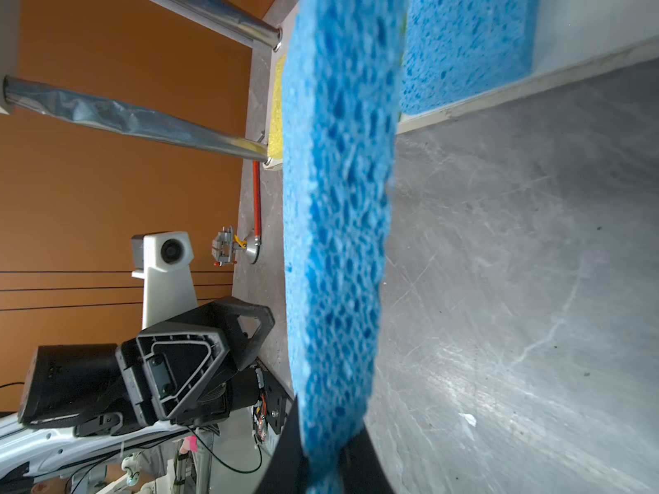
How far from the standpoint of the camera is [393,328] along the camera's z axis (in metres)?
0.292

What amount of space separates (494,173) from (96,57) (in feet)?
2.634

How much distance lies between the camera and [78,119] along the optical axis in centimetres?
28.9

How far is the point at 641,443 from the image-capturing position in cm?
15.2

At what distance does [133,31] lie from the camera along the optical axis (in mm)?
613

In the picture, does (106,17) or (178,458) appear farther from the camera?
(178,458)

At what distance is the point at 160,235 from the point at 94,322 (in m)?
0.591

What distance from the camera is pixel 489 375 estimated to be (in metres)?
0.214

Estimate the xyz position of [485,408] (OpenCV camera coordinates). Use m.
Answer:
(0.119, 0.115, 0.215)

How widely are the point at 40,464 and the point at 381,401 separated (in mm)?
455

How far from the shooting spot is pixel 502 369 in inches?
8.13

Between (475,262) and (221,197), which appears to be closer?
(475,262)

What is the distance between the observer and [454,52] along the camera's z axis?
171mm

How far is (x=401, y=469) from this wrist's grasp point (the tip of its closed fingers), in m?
0.246

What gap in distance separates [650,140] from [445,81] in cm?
11.3

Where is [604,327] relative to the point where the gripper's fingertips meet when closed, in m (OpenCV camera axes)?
(0.161, -0.006, 0.068)

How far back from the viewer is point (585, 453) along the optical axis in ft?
0.555

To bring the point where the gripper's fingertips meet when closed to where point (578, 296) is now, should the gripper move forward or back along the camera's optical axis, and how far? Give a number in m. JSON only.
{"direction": "forward", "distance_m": 0.078}

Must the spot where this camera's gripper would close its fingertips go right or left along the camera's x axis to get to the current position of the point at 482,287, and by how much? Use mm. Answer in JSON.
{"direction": "right", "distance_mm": 121}

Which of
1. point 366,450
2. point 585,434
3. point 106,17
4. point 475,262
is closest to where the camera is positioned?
point 366,450

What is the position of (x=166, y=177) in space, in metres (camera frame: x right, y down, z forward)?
(-0.407, -0.161, 0.680)

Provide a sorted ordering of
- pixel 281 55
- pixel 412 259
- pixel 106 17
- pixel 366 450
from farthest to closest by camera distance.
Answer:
pixel 106 17 → pixel 281 55 → pixel 412 259 → pixel 366 450

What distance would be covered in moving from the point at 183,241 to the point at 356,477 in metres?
0.252

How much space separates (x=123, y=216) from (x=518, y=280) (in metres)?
0.771

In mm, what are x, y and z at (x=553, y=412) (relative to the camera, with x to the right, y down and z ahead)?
(144, 99, 182)

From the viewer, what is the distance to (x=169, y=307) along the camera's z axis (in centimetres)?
25.2

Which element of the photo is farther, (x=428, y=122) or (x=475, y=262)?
(x=475, y=262)
